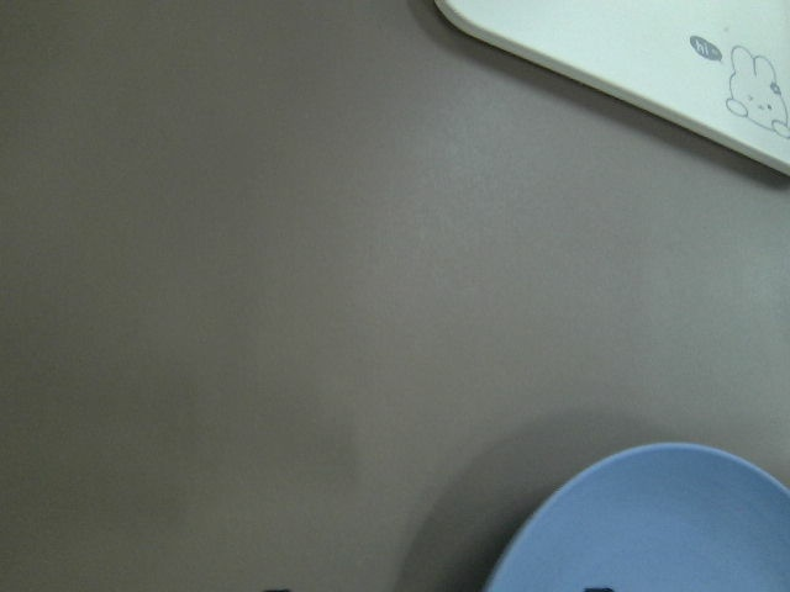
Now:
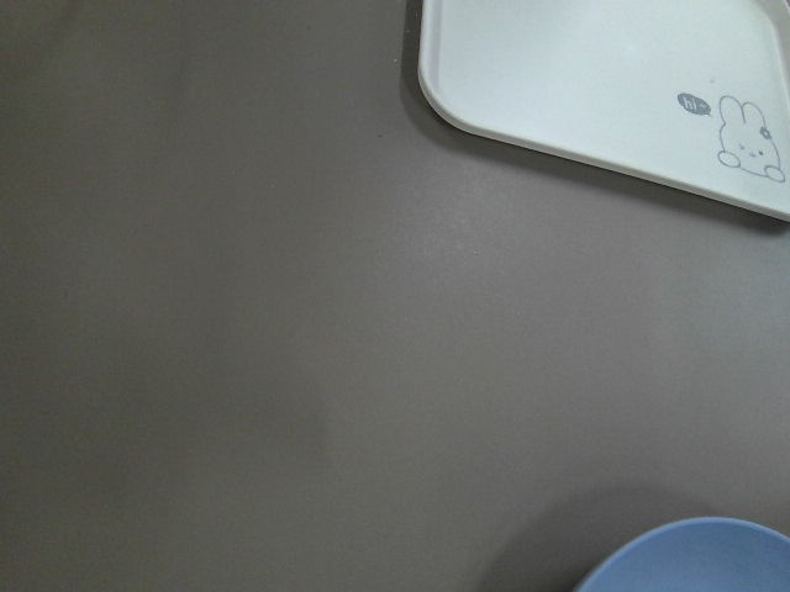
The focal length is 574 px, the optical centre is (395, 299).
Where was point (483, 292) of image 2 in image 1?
[474, 198]
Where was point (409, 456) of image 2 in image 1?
[381, 351]
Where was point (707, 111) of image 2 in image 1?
[719, 58]
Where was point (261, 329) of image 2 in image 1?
[233, 200]
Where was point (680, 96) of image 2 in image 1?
[693, 39]
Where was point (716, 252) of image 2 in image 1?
[717, 196]
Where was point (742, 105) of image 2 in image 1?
[754, 57]
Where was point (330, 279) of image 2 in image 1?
[313, 160]
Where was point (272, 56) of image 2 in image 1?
out of view
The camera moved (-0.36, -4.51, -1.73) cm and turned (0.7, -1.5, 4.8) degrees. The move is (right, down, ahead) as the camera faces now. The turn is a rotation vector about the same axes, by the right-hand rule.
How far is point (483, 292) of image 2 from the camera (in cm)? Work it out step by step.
Match in image 1: (474, 198)
Lens distortion: small
With the camera's turn undone = (474, 198) rotated by (-0.7, 1.5, -4.8) degrees = (481, 198)
Shift in y = 198 - 292 = -94 px
Pixels from centre = 198 - 299 = -101 px
Depth = (focal length * move down - pixels from centre * move ahead) / shift = (574 * (-4.51) - (-101) * (-1.73)) / (-94) = (-2588.74 - 174.73) / (-94) = -2763.47 / (-94) = 29.4 cm
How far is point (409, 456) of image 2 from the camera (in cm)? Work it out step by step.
Match in image 1: (381, 351)
Lens distortion: small
With the camera's turn undone = (381, 351) rotated by (-0.7, 1.5, -4.8) degrees = (401, 358)
Shift in y = 358 - 456 = -98 px
Pixels from centre = 358 - 299 = 59 px
Depth = (focal length * move down - pixels from centre * move ahead) / shift = (574 * (-4.51) - 59 * (-1.73)) / (-98) = (-2588.74 - (-102.07)) / (-98) = -2486.67 / (-98) = 25.4 cm
